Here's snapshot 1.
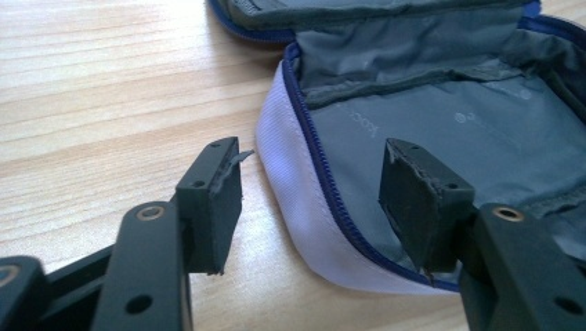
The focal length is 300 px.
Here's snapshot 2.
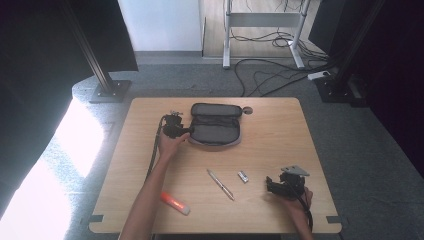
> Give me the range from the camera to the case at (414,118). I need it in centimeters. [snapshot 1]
17
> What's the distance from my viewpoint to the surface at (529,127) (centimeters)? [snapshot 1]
19
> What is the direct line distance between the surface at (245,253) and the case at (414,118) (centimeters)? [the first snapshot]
12
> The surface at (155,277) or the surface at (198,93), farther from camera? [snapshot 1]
surface at (198,93)
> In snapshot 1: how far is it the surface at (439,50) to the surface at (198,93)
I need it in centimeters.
15
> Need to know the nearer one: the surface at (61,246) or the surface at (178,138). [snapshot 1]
surface at (61,246)
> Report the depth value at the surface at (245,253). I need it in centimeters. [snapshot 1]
13
